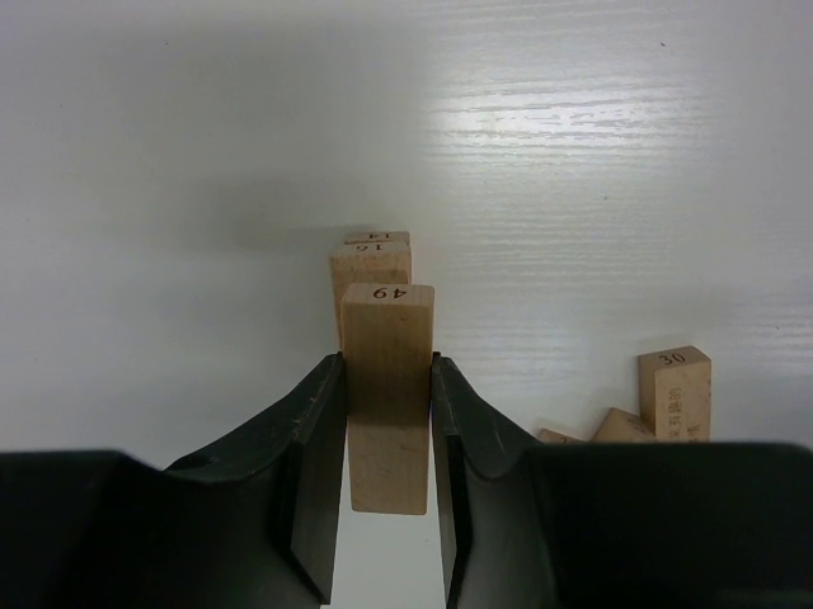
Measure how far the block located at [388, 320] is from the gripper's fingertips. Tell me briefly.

Measured at the fingertips, my distance to the block located at [388, 320] is 2.2cm.

